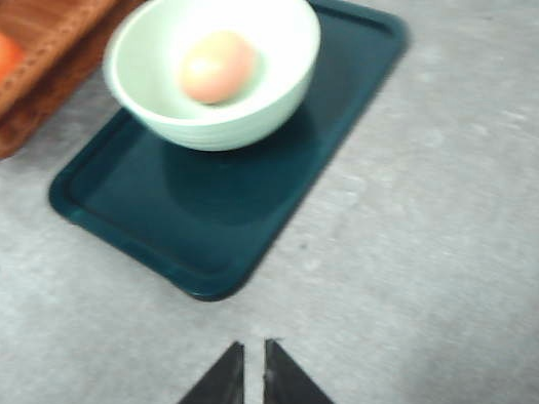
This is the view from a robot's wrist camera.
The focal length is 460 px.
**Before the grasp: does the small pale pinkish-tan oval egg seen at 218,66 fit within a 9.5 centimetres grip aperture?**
yes

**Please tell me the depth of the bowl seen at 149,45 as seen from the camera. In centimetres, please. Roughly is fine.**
32 centimetres, roughly.

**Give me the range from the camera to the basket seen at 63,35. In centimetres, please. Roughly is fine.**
Depth: 31 centimetres.

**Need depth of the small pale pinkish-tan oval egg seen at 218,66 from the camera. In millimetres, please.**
Its depth is about 320 millimetres.

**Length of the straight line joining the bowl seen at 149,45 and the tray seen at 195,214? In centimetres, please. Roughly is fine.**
Best guess: 12 centimetres.

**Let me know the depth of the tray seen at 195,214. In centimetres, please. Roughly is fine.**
That's 31 centimetres.

